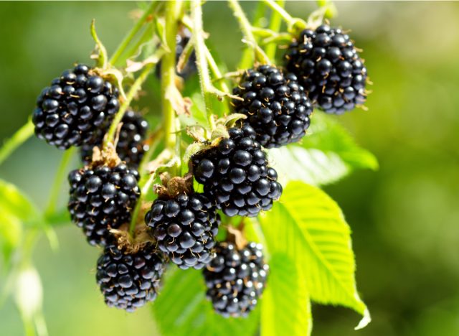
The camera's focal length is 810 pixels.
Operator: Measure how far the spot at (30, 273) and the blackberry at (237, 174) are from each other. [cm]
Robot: Roughly 12.2cm
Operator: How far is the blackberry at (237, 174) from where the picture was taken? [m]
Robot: Roughly 0.204m
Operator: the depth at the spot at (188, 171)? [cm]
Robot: Roughly 21.4cm
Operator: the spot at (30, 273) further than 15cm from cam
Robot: Yes
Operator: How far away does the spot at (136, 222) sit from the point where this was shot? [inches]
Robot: Roughly 8.9in
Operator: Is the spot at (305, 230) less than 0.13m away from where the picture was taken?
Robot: No
